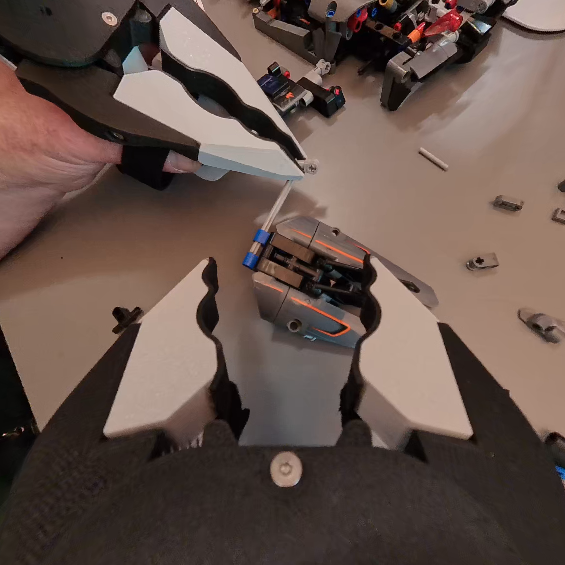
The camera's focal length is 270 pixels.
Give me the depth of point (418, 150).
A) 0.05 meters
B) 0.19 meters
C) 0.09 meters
B

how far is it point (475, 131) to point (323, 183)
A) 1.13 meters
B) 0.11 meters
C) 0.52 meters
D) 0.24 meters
B

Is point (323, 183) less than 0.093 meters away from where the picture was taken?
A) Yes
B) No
B

